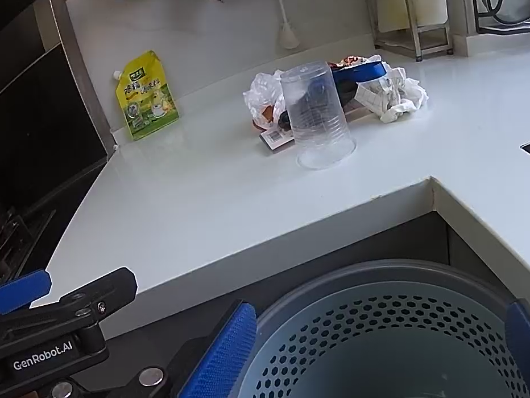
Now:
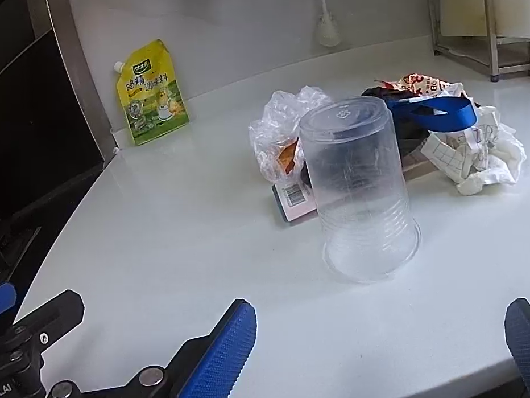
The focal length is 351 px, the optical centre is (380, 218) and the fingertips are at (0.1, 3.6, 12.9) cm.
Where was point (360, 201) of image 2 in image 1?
[320, 133]
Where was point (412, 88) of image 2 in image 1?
[350, 65]
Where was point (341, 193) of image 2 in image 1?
[307, 129]
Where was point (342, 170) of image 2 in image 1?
[307, 111]
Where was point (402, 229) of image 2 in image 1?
[343, 136]
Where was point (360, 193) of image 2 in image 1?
[320, 128]
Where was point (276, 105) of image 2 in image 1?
[259, 81]
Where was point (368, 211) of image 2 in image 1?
[324, 136]
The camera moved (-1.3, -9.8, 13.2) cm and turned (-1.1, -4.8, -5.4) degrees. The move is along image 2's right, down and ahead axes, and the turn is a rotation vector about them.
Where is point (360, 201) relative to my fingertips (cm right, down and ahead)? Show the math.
Match in image 1: (320, 133)
Lens distortion: too large to triangulate
Depth ≈ 18.5 cm
Right of the camera = (x - centre x) × depth / focal length = (360 - 380) × 18.5 / 351 = -1.1 cm
Down from the camera = (y - centre y) × depth / focal length = (201 - 218) × 18.5 / 351 = -0.9 cm
Offset = (right, down, depth) - fingertips = (-1.1, -0.9, 18.5) - (0.1, 3.6, 12.9) = (-1.2, -4.5, 5.6) cm
Between the fingers? no
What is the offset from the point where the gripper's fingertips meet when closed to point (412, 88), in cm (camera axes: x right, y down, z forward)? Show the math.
Match in image 1: (350, 65)
Lens distortion: too large to triangulate
Depth ≈ 31.9 cm
Right of the camera ≈ 3.0 cm
Down from the camera ≈ -12.5 cm
Offset = (right, down, depth) - fingertips = (3.0, -12.5, 31.9) - (0.1, 3.6, 12.9) = (2.9, -16.1, 19.0) cm
Between the fingers? no
